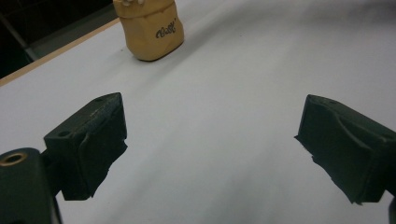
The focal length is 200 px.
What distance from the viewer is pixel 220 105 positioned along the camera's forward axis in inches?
7.79

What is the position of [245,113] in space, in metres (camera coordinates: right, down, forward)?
(0.043, 0.001, 0.184)

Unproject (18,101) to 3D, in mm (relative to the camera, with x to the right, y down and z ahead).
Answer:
(-249, -15, 278)

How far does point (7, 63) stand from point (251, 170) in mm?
1685

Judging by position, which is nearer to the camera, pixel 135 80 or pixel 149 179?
pixel 149 179

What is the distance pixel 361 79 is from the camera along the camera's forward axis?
0.187m

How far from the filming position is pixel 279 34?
0.273 metres

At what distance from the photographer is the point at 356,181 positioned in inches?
2.68

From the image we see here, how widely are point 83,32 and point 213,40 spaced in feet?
5.444

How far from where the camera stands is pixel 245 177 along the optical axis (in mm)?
141

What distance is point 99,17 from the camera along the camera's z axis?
164.2cm

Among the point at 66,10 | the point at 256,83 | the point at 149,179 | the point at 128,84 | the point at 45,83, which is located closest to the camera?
the point at 149,179

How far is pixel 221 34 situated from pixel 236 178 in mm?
232

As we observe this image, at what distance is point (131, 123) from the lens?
202 mm

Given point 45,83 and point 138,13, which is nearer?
point 138,13

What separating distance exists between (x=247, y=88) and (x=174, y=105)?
78 mm

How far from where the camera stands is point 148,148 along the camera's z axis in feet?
0.577
